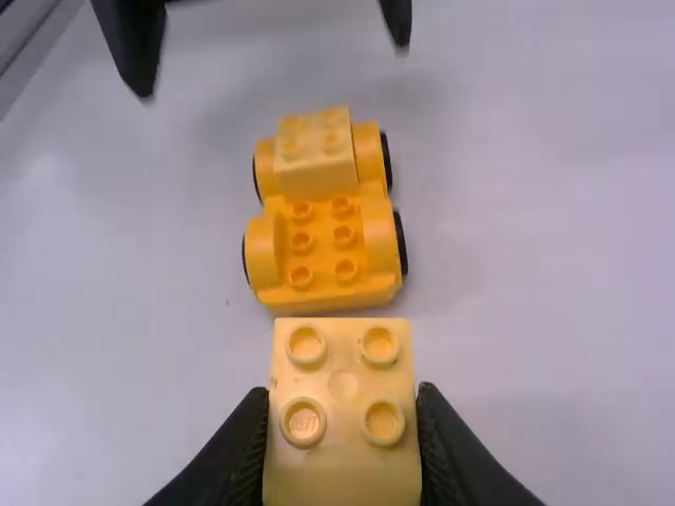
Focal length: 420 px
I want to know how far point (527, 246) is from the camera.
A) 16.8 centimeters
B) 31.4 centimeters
A) 16.8 centimeters
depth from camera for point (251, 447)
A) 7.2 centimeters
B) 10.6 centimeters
A) 7.2 centimeters
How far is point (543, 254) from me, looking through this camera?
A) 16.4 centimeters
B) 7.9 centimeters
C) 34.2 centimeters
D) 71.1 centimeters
A) 16.4 centimeters
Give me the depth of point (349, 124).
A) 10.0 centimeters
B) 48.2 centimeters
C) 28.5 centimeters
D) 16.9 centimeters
D) 16.9 centimeters
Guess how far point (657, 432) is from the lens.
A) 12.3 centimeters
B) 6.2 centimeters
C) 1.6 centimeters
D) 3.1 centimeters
A) 12.3 centimeters
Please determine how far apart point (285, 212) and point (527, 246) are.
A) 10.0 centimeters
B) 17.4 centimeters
A) 10.0 centimeters
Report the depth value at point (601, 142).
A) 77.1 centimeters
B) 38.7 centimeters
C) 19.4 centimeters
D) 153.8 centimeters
C) 19.4 centimeters
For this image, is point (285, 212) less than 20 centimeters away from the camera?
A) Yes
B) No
A) Yes
